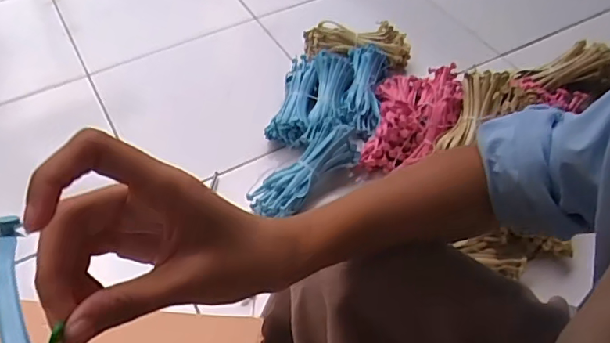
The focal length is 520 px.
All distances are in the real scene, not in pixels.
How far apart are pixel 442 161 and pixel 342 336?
0.137 meters

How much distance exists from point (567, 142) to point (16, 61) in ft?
4.078

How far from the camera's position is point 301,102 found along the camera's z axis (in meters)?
0.942

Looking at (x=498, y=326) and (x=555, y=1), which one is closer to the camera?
(x=498, y=326)

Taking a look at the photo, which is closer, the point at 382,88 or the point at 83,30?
the point at 382,88

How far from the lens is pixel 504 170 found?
342mm

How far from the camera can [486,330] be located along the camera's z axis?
36.9 cm

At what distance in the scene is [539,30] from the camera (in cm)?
153.5

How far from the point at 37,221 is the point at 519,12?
1.534 m

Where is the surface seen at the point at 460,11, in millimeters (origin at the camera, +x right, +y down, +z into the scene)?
(414, -426, 1397)

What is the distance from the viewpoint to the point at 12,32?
46.46 inches

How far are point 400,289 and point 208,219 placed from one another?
0.560 feet

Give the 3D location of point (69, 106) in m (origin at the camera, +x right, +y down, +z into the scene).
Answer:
(-0.492, -0.135, 1.093)

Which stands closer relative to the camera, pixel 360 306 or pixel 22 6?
pixel 360 306

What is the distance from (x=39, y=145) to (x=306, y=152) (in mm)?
625

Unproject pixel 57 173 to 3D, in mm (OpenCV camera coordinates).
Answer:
(-94, 1, 199)

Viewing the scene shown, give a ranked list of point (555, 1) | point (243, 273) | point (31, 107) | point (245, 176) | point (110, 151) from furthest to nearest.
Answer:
point (555, 1)
point (31, 107)
point (245, 176)
point (243, 273)
point (110, 151)

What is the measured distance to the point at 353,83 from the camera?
3.203ft

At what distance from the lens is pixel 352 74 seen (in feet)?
3.293

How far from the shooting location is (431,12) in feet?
4.491

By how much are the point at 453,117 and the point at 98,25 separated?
0.850 metres

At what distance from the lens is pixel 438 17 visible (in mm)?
1389

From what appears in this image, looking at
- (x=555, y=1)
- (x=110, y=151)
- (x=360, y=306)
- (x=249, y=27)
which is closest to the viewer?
(x=110, y=151)
